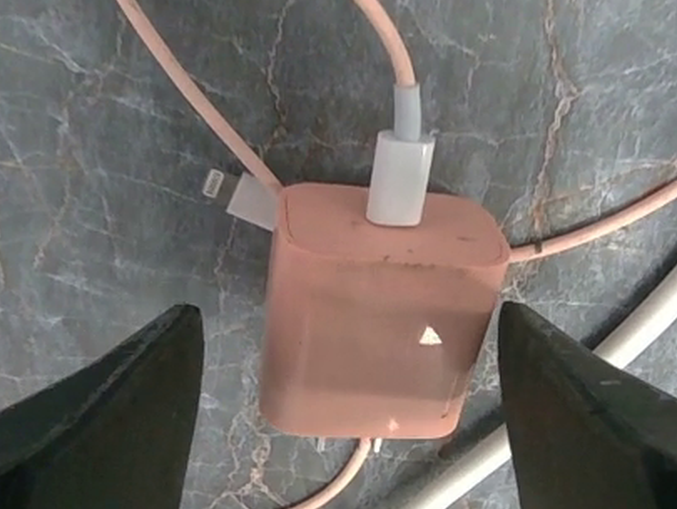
Query: the depth at the point at x=529, y=486 in centimeters? No need to be exact. Write numbers in words.
Result: Twelve centimetres
Query: Give an estimate of the distance between the point at x=49, y=185 and the point at x=604, y=69. Use centimeters. No need to be exact. Write numbers in words.
Result: Twelve centimetres
Query: How far from the camera would you say the point at x=77, y=243 is in centimeters? No need to be exact. Write numbers in words.
Result: Sixteen centimetres
Query: Camera distance of the point at x=109, y=483 in centimeters? No need to be exact. Write numbers in words.
Result: Nine centimetres
Query: Range to the point at x=89, y=459 in centimeters? No need to be exact. Write numbers in words.
Result: Nine centimetres
